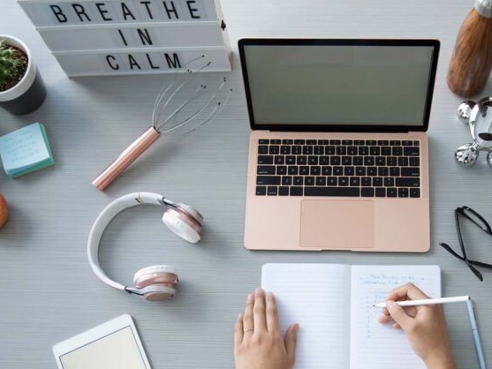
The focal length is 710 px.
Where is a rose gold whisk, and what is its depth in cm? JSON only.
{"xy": [169, 122], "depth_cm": 124.2}
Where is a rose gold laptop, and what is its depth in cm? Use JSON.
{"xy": [338, 143], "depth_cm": 119.9}
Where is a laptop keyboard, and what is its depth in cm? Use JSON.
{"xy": [338, 169], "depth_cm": 119.5}
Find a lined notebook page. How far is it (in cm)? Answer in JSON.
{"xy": [385, 342], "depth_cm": 111.4}
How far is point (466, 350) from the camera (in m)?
1.11
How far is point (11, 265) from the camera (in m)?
1.16
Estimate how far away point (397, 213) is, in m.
1.17
